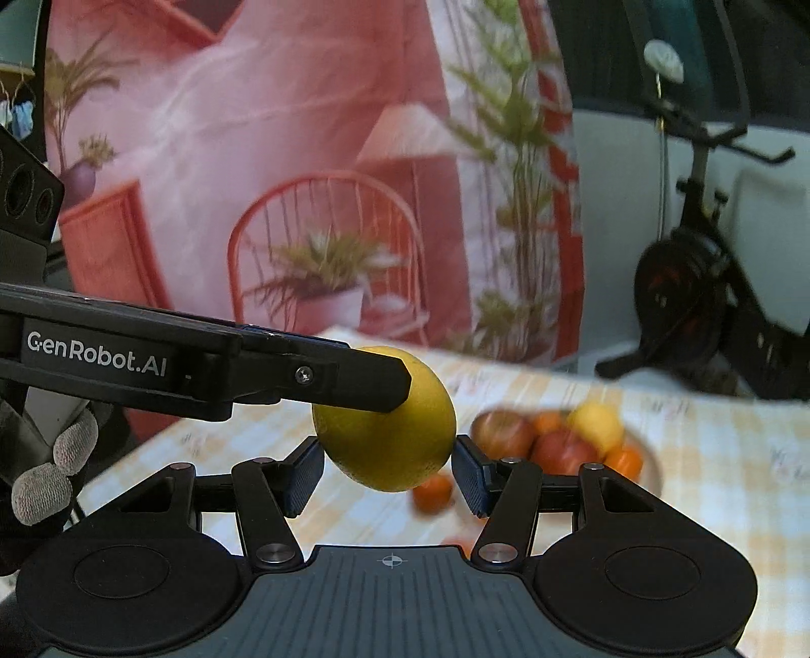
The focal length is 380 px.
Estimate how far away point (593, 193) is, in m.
1.17
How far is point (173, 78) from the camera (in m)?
0.49
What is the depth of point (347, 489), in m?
0.36
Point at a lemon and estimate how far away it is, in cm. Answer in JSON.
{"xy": [392, 451], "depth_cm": 12.2}
